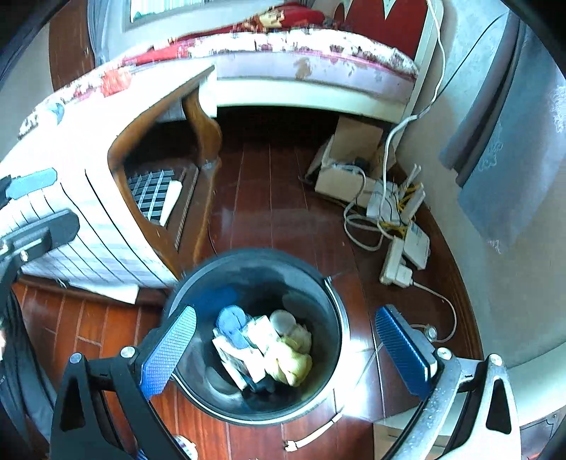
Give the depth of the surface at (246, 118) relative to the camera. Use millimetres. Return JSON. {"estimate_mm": 913}
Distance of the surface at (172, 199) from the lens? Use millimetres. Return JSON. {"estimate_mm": 565}
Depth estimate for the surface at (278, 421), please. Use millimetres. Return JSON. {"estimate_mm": 179}
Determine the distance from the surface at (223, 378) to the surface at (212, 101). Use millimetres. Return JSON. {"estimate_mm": 723}
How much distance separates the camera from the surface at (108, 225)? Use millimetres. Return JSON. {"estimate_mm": 185}
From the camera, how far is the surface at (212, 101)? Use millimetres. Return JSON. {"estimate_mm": 523}
